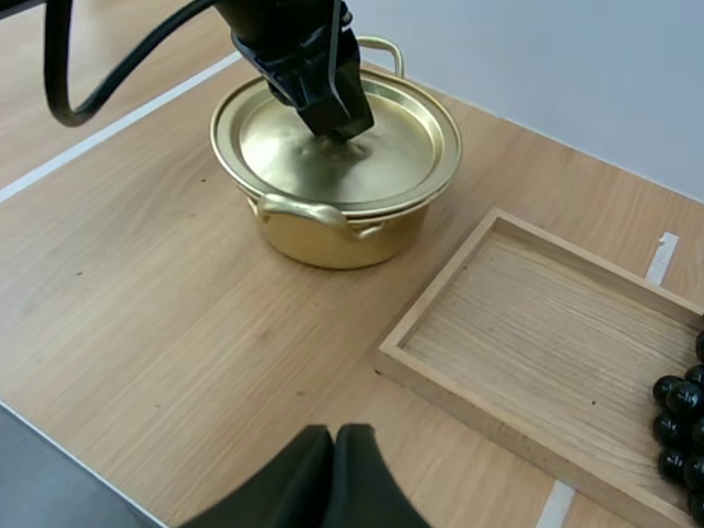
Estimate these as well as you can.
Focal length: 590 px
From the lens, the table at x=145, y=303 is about 40.0 centimeters away.
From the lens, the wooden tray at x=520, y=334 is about 38.1 centimeters away.
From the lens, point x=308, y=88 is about 31.9 centimeters away.
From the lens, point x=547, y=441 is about 31.4 centimeters away.
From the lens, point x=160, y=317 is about 39.4 centimeters away.
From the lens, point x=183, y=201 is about 46.8 centimeters away.
